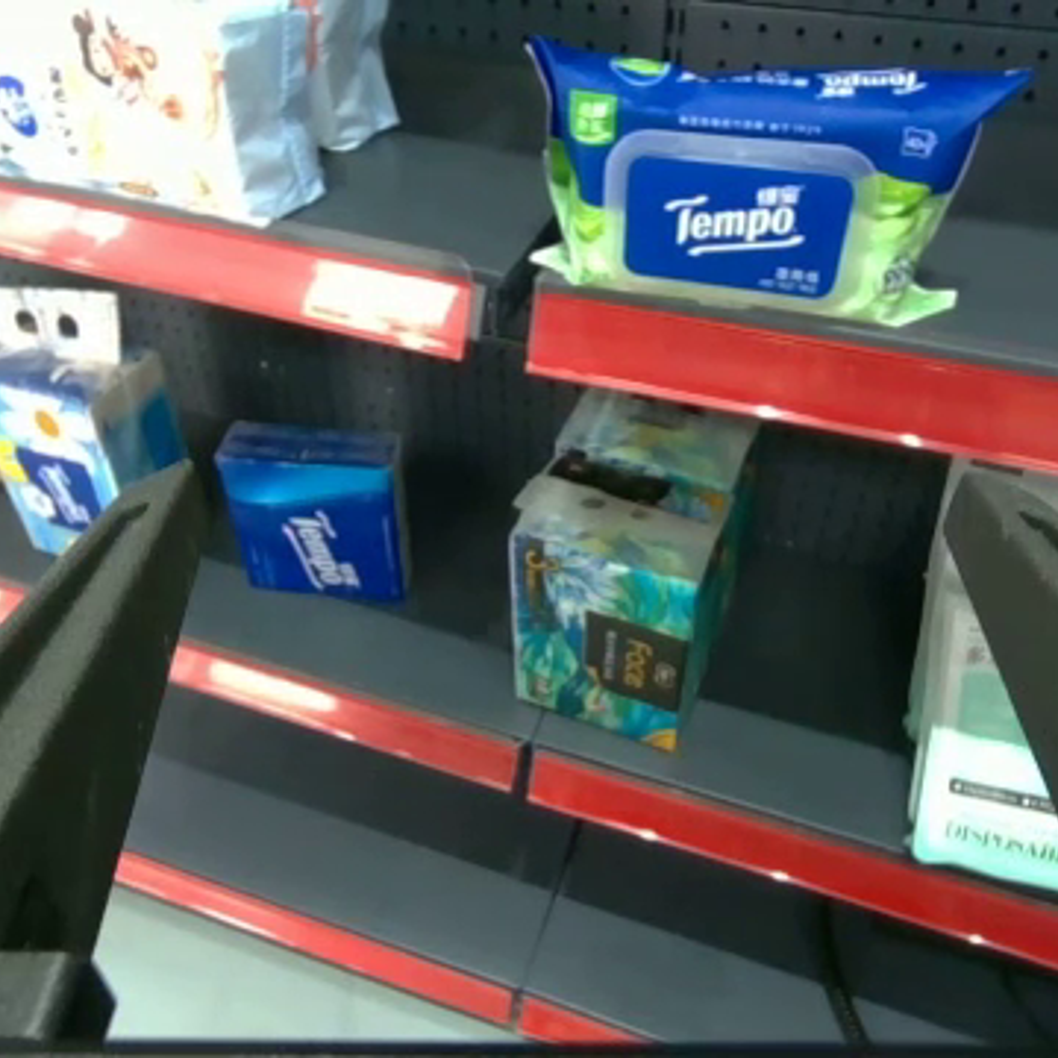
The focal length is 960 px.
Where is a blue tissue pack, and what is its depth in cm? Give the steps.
Location: (307, 509)
Edge pixels: (225, 502), (403, 522)
Size in pixels = √((403 - 225)² + (522 - 502)²) = 179 px
Physical size ≈ 15.1 cm
Distance = focal length × physical size / size in pixels = 960 × 15.1 / 179 = 81.0 cm
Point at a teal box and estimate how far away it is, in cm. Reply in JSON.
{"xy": [627, 574], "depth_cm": 62.4}
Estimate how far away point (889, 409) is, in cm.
42.7
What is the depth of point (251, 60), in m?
0.458
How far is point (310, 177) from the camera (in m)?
0.522
